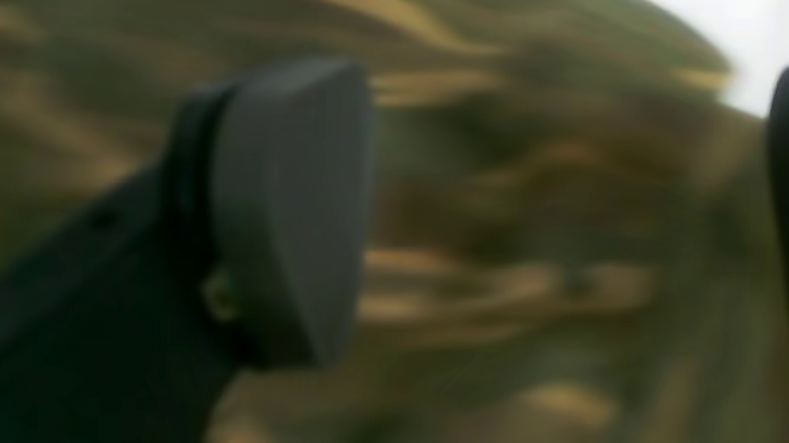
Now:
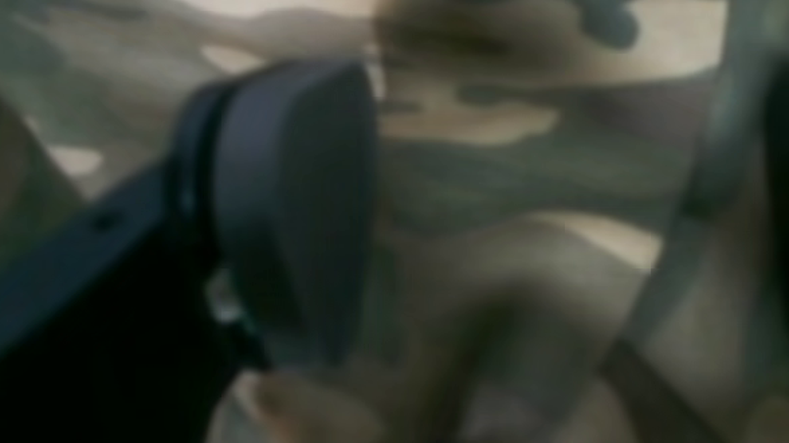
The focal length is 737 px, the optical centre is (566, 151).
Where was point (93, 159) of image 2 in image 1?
hidden
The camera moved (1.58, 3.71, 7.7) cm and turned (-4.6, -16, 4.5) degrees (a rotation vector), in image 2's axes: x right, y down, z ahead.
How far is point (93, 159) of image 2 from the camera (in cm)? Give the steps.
Same point in image 1: hidden, so can't triangulate
Depth ≈ 12.8 cm
